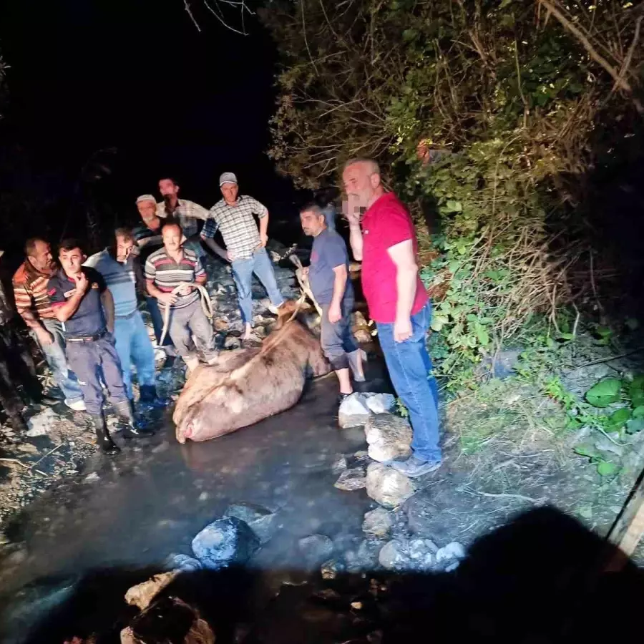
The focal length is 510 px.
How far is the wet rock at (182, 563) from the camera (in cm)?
341.4
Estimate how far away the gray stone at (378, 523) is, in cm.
340.8
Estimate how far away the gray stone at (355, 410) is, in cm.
460.9
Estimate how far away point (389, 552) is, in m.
3.127
